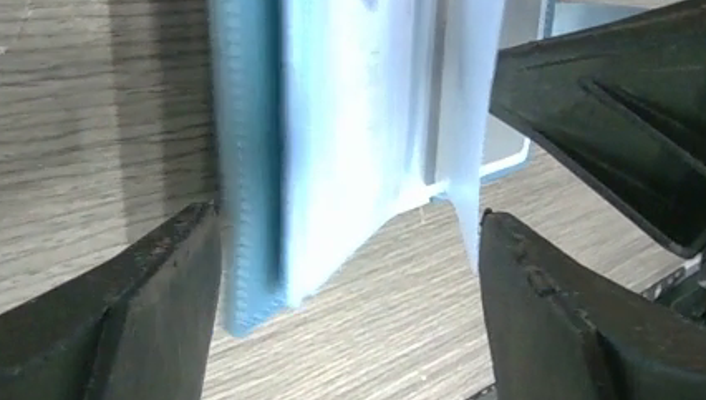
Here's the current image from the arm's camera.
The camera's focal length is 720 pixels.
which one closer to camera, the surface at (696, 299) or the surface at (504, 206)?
the surface at (504, 206)

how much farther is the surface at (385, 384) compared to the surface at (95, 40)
122 millimeters

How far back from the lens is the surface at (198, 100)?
176 millimeters

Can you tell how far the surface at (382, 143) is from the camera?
199 millimeters

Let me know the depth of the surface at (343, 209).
192 millimeters

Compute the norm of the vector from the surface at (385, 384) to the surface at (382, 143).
114 millimeters

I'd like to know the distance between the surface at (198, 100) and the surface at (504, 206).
156 millimeters

